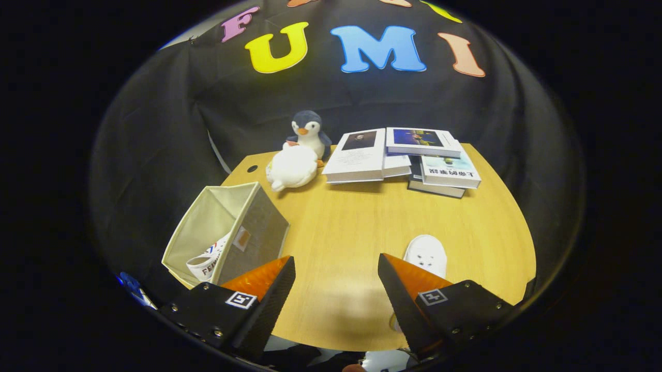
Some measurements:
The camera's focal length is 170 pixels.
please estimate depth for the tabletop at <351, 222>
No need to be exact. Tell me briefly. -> 16 inches, roughly.
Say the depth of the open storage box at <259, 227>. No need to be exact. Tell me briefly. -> Maybe 12 inches.
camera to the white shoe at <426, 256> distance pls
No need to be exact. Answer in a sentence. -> It's about 10 inches away.
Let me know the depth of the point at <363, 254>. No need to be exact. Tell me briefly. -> Depth: 13 inches.
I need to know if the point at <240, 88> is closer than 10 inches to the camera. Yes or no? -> no
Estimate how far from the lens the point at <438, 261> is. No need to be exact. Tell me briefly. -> About 9 inches.
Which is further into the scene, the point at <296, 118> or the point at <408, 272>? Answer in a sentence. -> The point at <296, 118> is further away.
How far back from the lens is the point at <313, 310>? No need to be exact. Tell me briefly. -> 10 inches.
